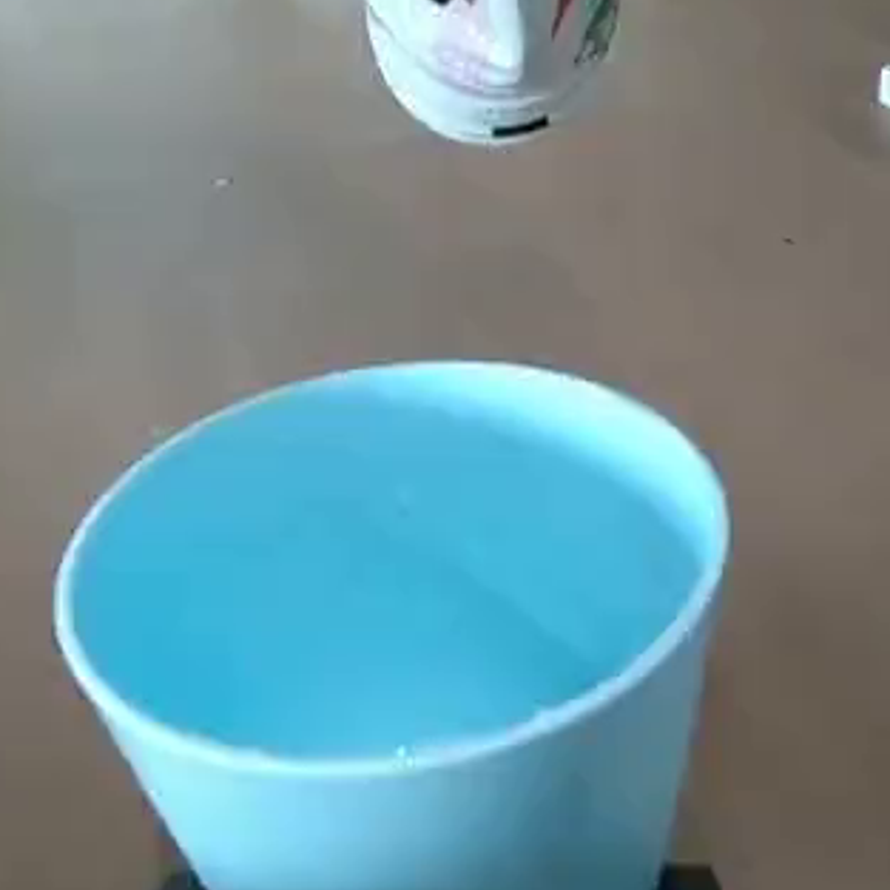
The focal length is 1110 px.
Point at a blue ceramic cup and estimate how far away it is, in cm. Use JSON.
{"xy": [382, 624], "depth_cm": 17.3}
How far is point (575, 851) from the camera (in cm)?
12.0
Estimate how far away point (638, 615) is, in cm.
15.5
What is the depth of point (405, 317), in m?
0.363
